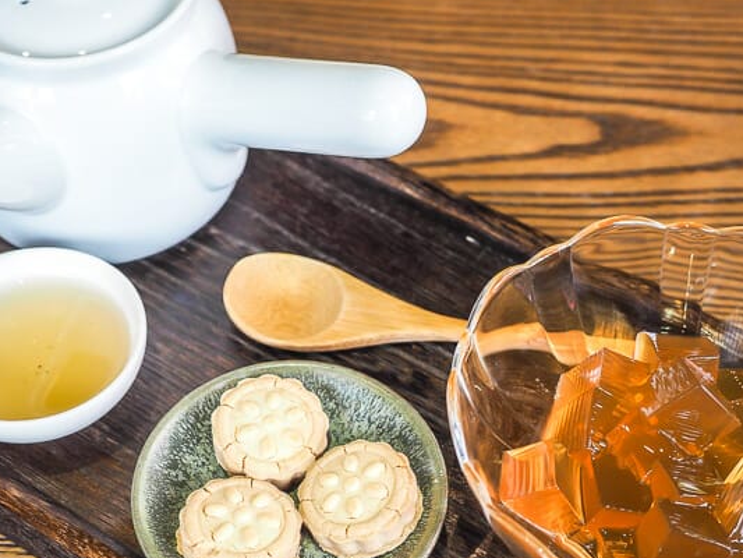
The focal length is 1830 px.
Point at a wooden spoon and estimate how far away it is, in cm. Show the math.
Position in the image: (367, 314)
Edge pixels: (222, 292), (632, 353)
Size in the image = √((632 − 222)² + (353 − 292)²) = 415 px
Actual size ≈ 12.6 cm
Depth = focal length × actual size / size in the image = 1830 × 12.6 / 415 = 55.6 cm
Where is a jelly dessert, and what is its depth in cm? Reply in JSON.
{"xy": [680, 473], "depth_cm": 48.9}
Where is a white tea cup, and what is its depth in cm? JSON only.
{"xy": [29, 286], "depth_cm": 55.2}
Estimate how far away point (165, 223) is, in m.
0.556
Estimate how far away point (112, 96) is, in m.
0.521
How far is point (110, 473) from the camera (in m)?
0.526
